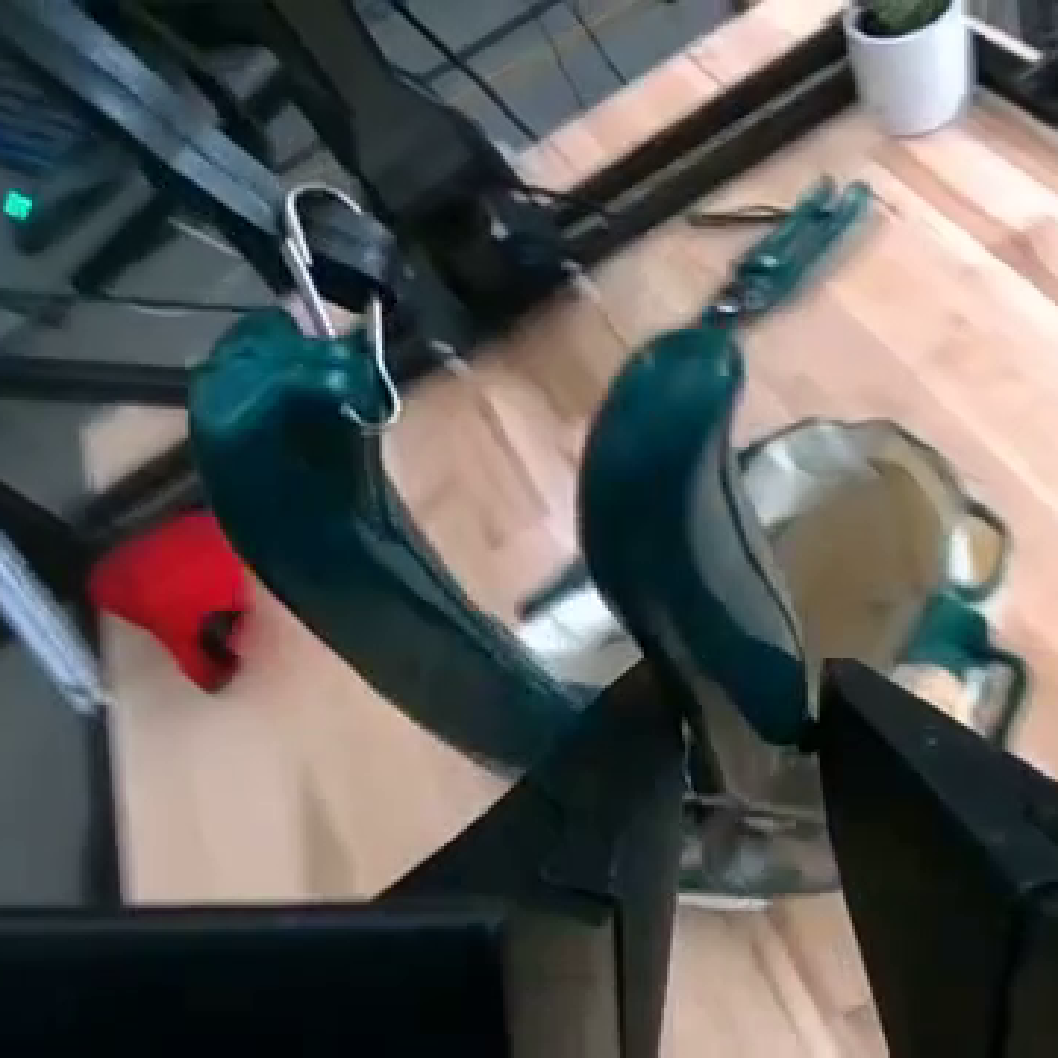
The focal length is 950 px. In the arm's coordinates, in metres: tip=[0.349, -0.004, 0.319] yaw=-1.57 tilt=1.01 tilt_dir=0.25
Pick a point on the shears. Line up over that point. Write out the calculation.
Shears: pixel (700, 662)
Going straight down, the gripper lands at: (766, 689)
Gap right in the picture ≈ -0.002 m
Gap up in the picture ≈ -0.004 m
Picture right, in the arm's axes = (cos(yaw), sin(yaw)) = (cos(-1.57), sin(-1.57)) = (0.001, -1.000)
Picture up, in the arm's axes = (-sin(yaw), cos(yaw)) = (1.000, 0.001)
Move = gap right × picture right + gap up × picture up = -0.002 × (0.001, -1.000) + (-0.004) × (1.000, 0.001) = (-0.004, 0.002) m
New position = tip + move = (0.349, -0.004) + (-0.004, 0.002) = (0.345, -0.002) m
Distance to move = √((-0.004)² + 0.002²) = 0.004 m
Lined up before moving (within 0.02 m)? 0.004 < 0.02, so yes
